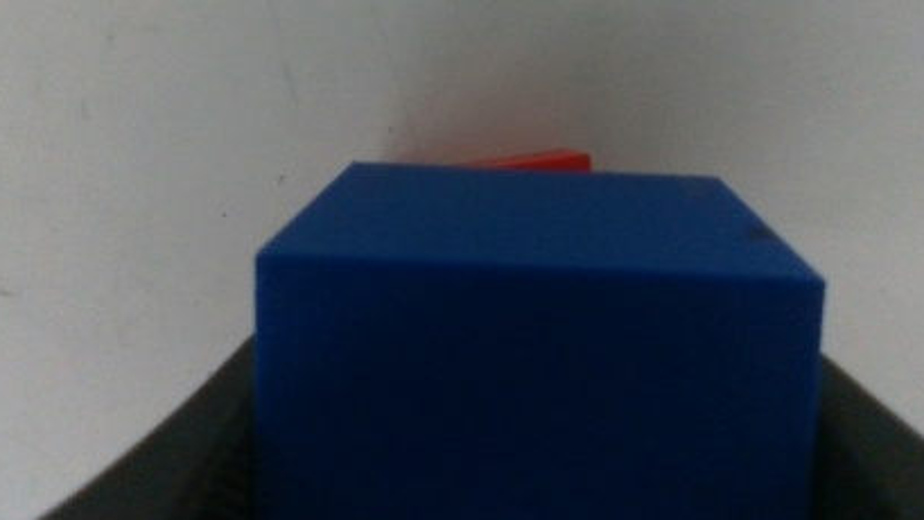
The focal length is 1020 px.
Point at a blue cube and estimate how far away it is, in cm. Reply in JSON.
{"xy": [538, 353], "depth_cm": 11.0}
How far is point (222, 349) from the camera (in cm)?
24.4
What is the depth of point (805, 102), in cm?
24.8
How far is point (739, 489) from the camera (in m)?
0.11
